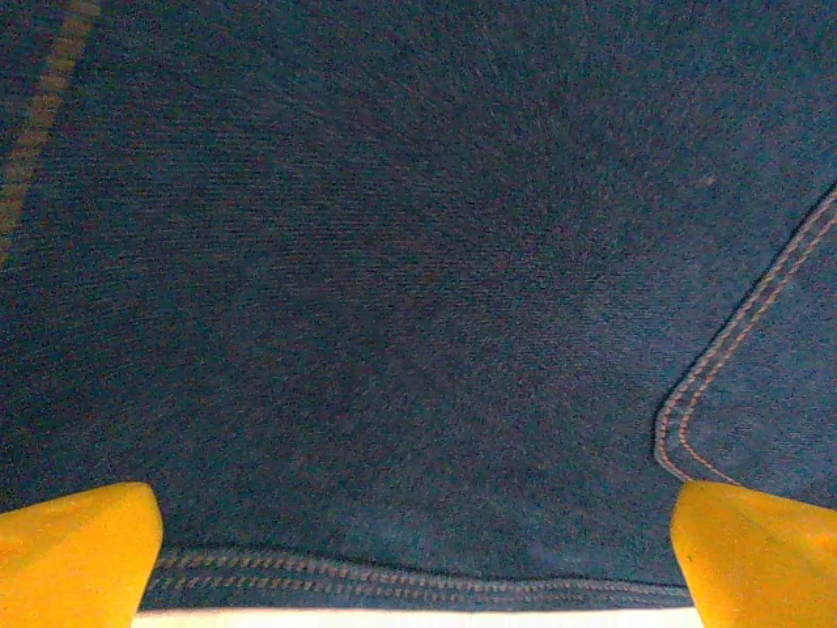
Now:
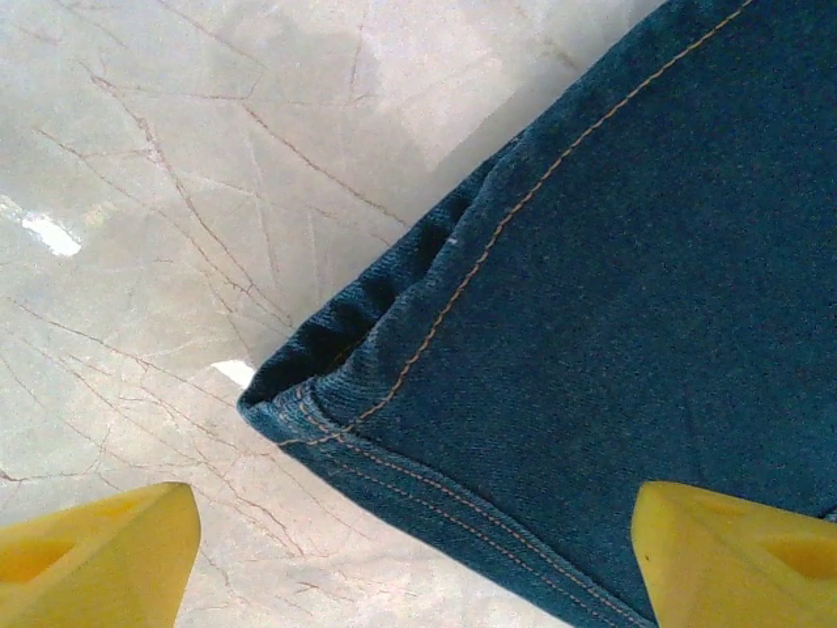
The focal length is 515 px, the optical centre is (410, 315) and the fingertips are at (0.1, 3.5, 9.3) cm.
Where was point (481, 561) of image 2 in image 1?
[269, 599]
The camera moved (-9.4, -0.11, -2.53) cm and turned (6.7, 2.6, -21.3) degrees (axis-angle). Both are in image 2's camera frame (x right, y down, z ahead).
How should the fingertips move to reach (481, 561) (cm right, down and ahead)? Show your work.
Same point in image 1: (269, 599)
Lens distortion: small
Corrected for the turn = (269, 599) rotated by (-6.7, -2.6, 21.3) degrees = (119, 604)
Parallax in x = 119 − 481 = -362 px
Pixels from centre = 119 − 410 = -291 px
Depth = (focal length × move right − pixels from centre × move ahead) / parallax = (515 × (-9.4) − (-291) × (-2.53)) / (-362) = (-4841 − 736.23) / (-362) = -5577.23 / (-362) = 15.4 cm
Right of the camera = (x − centre x) × depth / focal length = (481 − 410) × 15.4 / 515 = 2.1 cm
Down from the camera = (y − centre y) × depth / focal length = (561 − 315) × 15.4 / 515 = 7.4 cm
From the fingertips = (right, down, depth) − fingertips = (2.1, 7.4, 15.4) − (0.1, 3.5, 9.3) = (2.0, 3.9, 6.1) cm
Between the fingers? no
